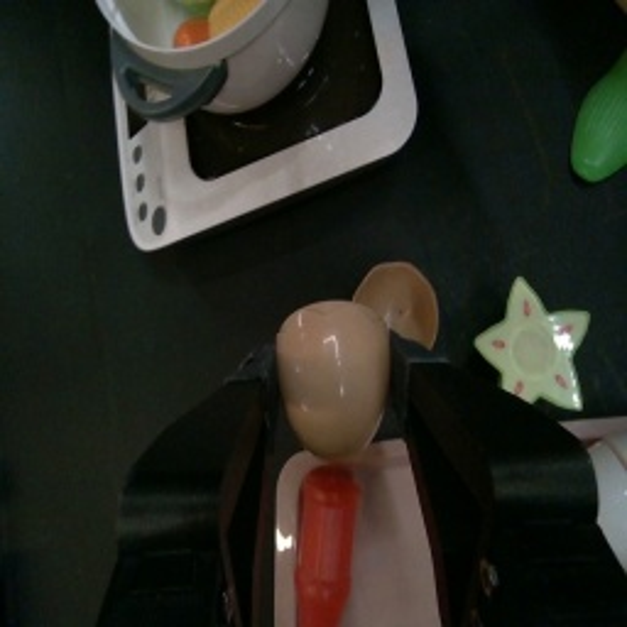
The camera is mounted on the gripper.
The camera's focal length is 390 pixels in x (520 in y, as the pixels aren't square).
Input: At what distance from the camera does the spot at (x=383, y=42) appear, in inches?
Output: 7.8 inches
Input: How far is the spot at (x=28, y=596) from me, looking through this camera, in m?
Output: 0.234 metres
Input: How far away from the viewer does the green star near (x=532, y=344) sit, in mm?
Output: 173 millimetres
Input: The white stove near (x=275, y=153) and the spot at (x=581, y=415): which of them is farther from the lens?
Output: the white stove near (x=275, y=153)
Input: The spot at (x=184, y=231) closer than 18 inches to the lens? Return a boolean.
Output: true
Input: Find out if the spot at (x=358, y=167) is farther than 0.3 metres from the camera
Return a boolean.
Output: false
